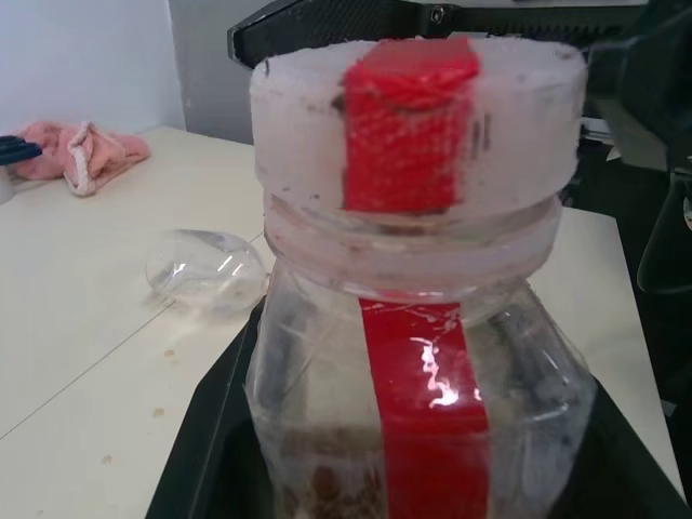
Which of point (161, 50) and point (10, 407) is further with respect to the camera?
point (161, 50)

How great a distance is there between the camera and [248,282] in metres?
0.33

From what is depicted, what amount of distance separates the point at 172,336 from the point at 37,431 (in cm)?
9.7

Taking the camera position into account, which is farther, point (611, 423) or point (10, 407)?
point (10, 407)

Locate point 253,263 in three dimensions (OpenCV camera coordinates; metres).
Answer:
(-0.072, 0.001, 0.334)

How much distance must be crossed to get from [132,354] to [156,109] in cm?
60.3

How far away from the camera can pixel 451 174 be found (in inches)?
2.39

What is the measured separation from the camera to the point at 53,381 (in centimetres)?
27.6

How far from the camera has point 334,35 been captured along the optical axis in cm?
9.2

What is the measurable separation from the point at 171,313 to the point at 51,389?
9.4 cm

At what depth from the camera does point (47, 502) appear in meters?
0.21

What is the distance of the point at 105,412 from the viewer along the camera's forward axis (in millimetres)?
259

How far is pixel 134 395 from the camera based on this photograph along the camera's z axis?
27.1cm

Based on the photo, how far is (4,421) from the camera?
0.25 metres

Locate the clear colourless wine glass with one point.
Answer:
(207, 270)

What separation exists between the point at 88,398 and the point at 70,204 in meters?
0.31

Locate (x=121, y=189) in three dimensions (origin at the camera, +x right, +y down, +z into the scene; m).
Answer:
(-0.281, -0.091, 0.528)

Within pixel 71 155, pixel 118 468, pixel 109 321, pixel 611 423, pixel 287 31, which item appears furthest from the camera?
pixel 71 155
